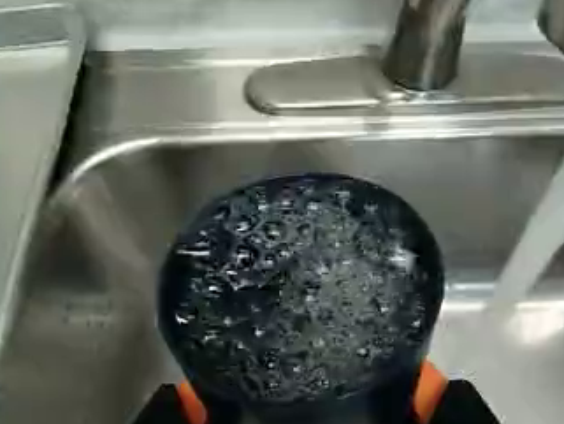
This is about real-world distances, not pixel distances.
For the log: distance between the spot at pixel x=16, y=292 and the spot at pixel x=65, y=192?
9.4 cm
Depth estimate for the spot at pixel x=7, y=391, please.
23.5 cm
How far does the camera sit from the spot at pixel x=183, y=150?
33.6 cm
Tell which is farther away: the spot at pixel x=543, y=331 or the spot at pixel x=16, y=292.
The spot at pixel x=543, y=331
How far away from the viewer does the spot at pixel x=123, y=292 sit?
36.7 cm
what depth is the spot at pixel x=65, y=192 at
30.6 cm
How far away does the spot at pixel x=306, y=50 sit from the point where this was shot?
38.5 cm
